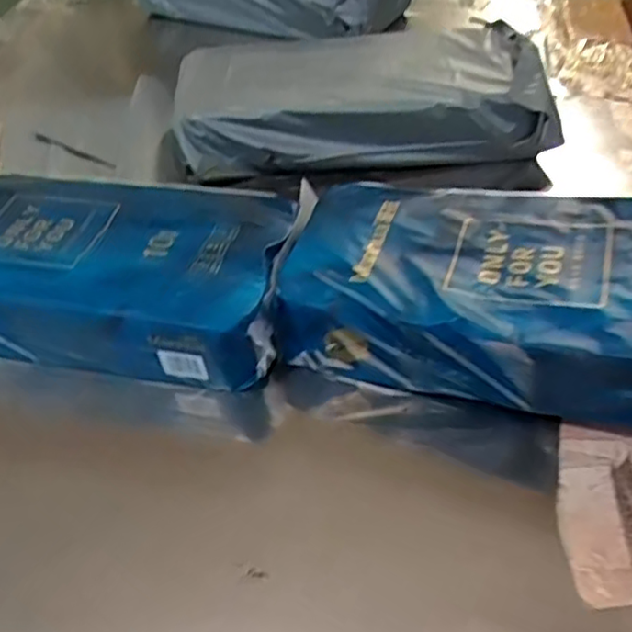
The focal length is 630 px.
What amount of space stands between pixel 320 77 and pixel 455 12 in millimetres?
492

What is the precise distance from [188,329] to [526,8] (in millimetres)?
999

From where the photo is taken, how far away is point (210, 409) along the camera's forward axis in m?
0.733

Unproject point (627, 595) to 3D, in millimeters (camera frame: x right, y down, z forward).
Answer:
(262, 235, 532)

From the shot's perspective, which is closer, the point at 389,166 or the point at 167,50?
the point at 389,166

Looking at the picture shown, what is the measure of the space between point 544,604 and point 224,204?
527 millimetres

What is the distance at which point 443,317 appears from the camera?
609 mm

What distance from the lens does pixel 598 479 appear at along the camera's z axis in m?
0.603

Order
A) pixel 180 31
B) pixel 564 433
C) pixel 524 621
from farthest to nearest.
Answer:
pixel 180 31 → pixel 564 433 → pixel 524 621

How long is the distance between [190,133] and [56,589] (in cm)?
60.1

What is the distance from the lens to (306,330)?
0.667m

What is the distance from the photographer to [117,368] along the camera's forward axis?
715 mm

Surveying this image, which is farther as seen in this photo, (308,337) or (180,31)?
(180,31)

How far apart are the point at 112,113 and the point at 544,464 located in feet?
2.882

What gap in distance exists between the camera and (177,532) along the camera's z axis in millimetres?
652

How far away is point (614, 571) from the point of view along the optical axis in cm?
54.5

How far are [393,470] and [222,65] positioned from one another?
0.670 meters

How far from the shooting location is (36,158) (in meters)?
1.005

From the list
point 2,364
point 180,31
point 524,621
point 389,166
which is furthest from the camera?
point 180,31

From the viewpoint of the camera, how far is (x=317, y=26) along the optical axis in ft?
3.702

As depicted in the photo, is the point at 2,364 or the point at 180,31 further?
the point at 180,31

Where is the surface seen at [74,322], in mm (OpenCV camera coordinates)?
(-254, 7, 668)

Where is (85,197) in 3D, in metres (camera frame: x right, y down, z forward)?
(-0.284, -0.145, 0.781)
